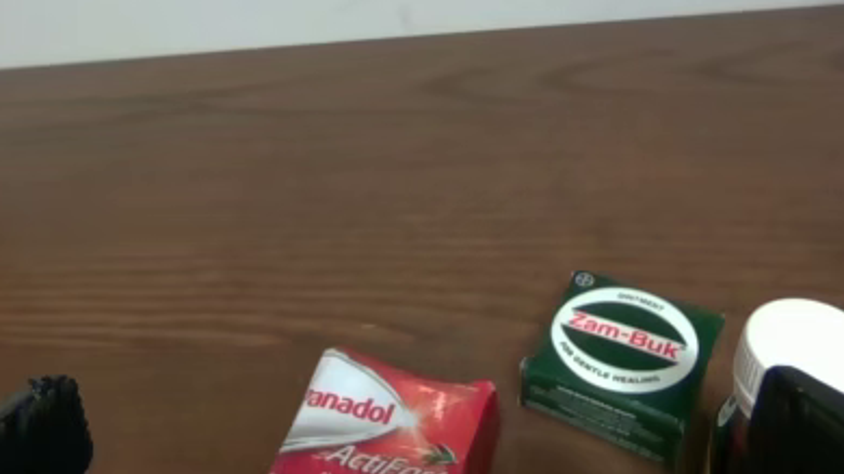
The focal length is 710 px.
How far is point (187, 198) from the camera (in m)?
0.444
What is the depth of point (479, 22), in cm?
61.4
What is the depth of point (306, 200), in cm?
42.7
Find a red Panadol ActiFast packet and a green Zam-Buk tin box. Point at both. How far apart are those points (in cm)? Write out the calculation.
Red Panadol ActiFast packet: at (377, 462), depth ≈ 23.2 cm
Green Zam-Buk tin box: at (624, 364), depth ≈ 26.6 cm
Offset across the image ≈ 9.5 cm
Depth offset = 26.6 - 23.2 = 3.4 cm
Distance = √(offset across the image² + depth offset²) = √(9.5² + 3.4²) = 10.1 cm
